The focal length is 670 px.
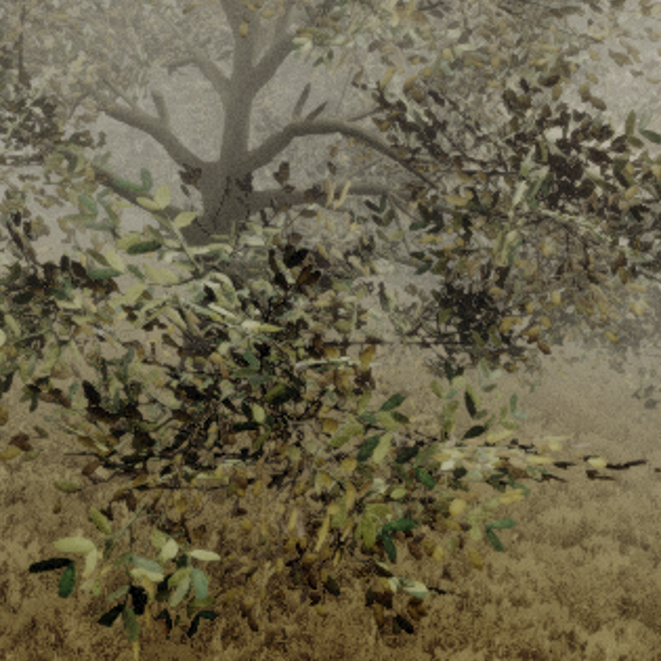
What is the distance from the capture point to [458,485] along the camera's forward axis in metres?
4.80

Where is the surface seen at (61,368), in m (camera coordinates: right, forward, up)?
(-2.09, 5.64, -0.28)

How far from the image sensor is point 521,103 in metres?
4.34

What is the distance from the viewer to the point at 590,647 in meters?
6.16

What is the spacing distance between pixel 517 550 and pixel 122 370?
17.2ft

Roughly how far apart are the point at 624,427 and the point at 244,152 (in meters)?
9.90

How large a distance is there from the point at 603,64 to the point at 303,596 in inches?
429

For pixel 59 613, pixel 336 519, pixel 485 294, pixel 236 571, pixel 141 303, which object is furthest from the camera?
pixel 236 571

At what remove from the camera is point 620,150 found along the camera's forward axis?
168 inches

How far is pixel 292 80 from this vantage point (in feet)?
63.0

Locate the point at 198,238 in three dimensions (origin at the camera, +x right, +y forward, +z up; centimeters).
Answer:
(-165, 888, 122)

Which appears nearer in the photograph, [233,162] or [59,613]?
[59,613]

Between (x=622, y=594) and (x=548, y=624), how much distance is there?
4.89 ft

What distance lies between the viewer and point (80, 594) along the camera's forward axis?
6.19 m

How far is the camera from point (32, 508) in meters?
7.48

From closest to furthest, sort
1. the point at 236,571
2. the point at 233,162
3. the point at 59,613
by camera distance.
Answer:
1. the point at 59,613
2. the point at 236,571
3. the point at 233,162

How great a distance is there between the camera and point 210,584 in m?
7.08

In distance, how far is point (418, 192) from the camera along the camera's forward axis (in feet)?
18.2

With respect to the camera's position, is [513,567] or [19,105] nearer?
[19,105]

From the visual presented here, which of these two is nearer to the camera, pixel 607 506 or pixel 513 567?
pixel 513 567

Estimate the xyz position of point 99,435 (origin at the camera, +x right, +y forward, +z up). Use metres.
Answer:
(-1.71, 5.38, -0.77)

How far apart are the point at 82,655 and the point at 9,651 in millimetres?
548

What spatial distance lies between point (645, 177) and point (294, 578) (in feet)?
12.2
